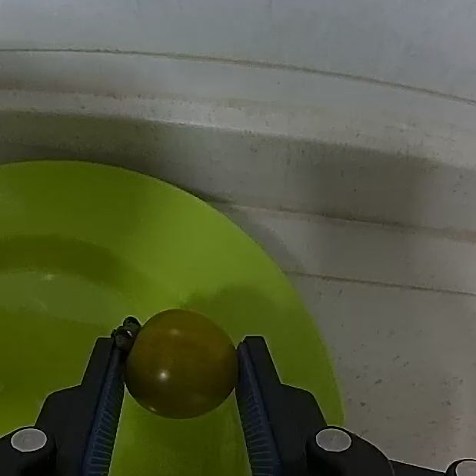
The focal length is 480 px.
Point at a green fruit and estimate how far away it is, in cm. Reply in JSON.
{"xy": [182, 361], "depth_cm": 10.6}
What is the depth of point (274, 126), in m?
0.168
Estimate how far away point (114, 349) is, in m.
0.110
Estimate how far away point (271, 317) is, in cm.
15.4
